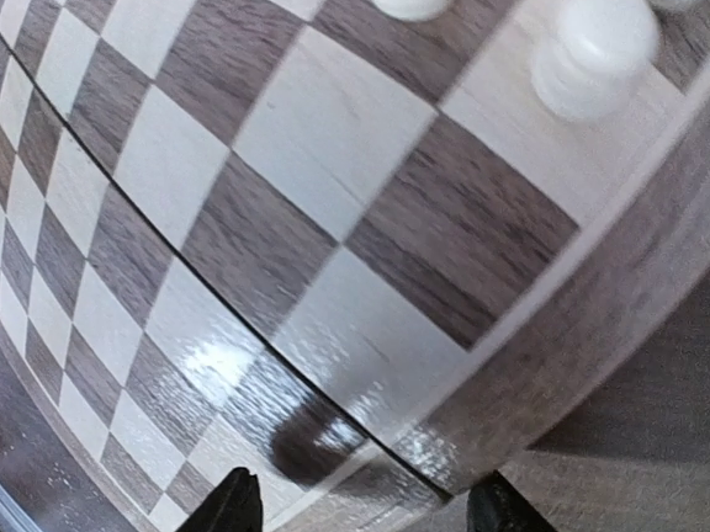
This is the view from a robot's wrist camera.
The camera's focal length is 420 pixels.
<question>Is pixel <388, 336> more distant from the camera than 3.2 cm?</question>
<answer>yes</answer>
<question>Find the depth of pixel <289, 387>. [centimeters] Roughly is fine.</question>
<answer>9 cm</answer>
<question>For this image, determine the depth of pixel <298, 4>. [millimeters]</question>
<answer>70 mm</answer>
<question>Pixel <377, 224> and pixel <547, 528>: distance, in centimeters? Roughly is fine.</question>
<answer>7 cm</answer>
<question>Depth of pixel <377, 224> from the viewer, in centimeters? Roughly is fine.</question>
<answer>8 cm</answer>
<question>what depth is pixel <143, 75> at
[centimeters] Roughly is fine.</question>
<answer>9 cm</answer>
